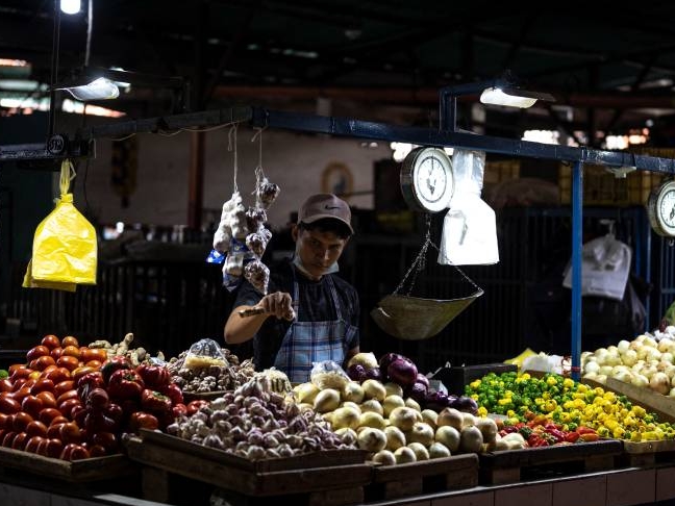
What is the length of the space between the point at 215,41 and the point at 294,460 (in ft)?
44.0

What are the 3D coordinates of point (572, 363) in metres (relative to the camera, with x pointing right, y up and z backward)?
(1.22, -0.58, -5.62)

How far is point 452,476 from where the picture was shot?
3.91 m

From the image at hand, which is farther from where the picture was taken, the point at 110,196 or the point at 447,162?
the point at 110,196

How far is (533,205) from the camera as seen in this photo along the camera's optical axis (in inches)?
387

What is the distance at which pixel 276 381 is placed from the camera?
4.24 m

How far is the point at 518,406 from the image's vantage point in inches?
198

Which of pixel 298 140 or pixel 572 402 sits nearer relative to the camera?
pixel 572 402

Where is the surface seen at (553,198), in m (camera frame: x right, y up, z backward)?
(2.05, 0.52, -10.25)

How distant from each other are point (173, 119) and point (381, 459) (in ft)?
5.59

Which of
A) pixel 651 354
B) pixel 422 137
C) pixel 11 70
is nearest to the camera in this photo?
pixel 422 137

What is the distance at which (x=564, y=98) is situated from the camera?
615 inches

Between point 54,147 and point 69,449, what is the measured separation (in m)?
1.91

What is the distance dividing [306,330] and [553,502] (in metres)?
1.50

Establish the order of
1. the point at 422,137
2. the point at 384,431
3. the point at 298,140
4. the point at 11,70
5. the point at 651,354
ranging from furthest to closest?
the point at 298,140, the point at 11,70, the point at 651,354, the point at 422,137, the point at 384,431

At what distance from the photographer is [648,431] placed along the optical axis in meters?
4.78

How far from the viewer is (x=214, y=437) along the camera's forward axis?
3.59 metres

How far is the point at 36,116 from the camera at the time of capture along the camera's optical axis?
13.3 m

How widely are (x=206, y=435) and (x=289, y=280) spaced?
1585 mm

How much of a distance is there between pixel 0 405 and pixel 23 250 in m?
9.74

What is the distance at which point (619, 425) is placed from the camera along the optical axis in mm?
4767

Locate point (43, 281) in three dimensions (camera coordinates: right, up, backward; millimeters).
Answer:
(-1424, -139, -5311)
